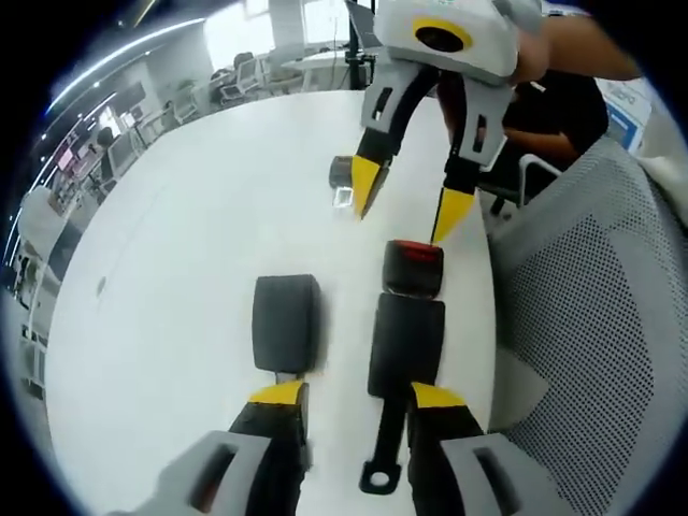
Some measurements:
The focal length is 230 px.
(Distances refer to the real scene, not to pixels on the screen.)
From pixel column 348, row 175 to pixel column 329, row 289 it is 139 millimetres.
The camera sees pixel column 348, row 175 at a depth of 249 millimetres.
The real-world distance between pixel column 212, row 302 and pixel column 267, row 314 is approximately 80 millimetres.
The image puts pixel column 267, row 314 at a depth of 160 millimetres.
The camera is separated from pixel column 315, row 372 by 163 millimetres.
